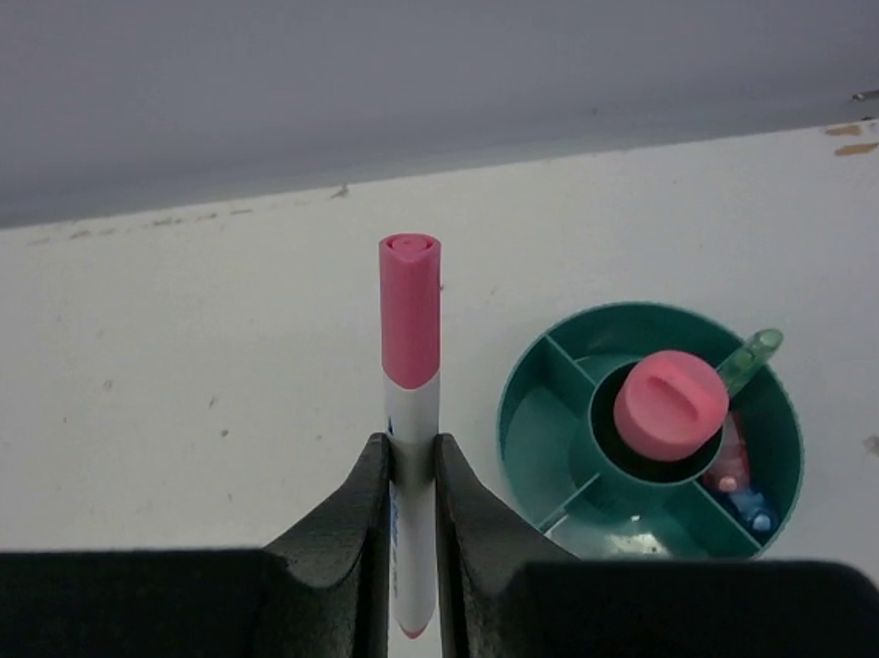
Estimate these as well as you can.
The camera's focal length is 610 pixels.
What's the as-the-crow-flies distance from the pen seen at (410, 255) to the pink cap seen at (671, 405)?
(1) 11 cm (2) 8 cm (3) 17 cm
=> (3) 17 cm
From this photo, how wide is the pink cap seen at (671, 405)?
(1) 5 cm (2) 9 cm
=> (1) 5 cm
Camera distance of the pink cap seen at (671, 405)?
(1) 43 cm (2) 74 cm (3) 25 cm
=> (3) 25 cm
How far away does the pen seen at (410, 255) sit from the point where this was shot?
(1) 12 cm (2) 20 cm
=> (1) 12 cm
